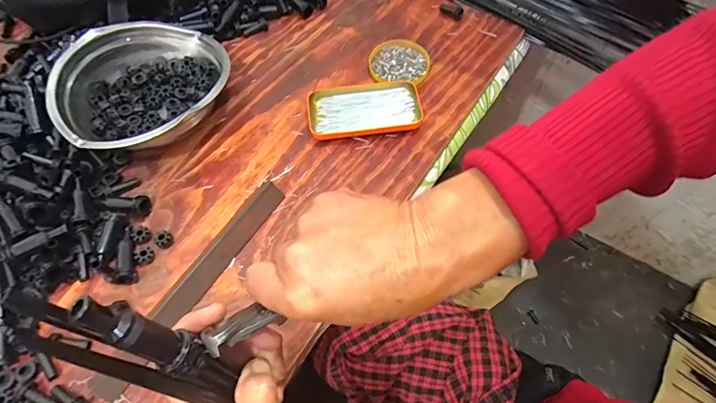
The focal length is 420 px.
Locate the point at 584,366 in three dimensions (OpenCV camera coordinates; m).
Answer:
(0.606, 0.442, 1.123)

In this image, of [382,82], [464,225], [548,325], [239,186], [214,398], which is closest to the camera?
[464,225]

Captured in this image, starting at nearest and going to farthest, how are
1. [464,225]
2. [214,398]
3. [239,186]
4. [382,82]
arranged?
[464,225] → [214,398] → [239,186] → [382,82]

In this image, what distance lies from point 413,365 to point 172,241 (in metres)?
0.324

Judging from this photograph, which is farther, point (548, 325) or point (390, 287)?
point (548, 325)

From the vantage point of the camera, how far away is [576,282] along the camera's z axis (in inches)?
49.12

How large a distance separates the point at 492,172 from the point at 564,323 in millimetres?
1158

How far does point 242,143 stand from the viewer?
54.4 centimetres

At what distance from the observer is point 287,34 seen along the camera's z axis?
645 mm

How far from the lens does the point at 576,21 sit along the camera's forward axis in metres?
0.662

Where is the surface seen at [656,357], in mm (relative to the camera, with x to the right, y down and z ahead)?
(813, 425, 1142)

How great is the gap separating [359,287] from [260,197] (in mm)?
293

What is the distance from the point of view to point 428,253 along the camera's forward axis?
0.214 m

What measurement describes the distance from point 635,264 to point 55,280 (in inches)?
56.21

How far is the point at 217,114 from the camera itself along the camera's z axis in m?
0.573

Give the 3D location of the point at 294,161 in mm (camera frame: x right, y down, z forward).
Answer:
(-79, -50, 526)

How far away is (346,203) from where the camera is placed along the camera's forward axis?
9.23 inches

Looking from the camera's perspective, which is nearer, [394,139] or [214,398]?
[214,398]

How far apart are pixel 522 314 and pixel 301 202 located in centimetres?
93.1

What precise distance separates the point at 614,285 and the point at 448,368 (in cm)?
97.6

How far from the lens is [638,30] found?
25.27 inches

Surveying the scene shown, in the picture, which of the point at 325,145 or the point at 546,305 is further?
the point at 546,305

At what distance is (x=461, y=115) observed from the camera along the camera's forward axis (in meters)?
0.557
